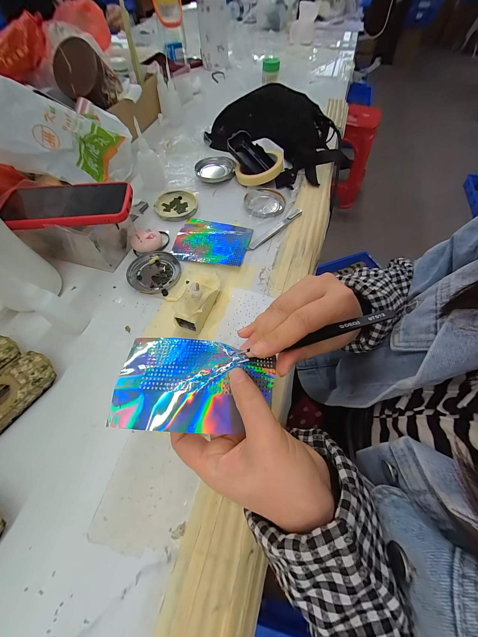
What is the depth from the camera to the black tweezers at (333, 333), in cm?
18.4
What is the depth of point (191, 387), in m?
0.17
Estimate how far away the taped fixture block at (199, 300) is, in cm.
30.0
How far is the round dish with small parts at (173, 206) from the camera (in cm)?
42.7
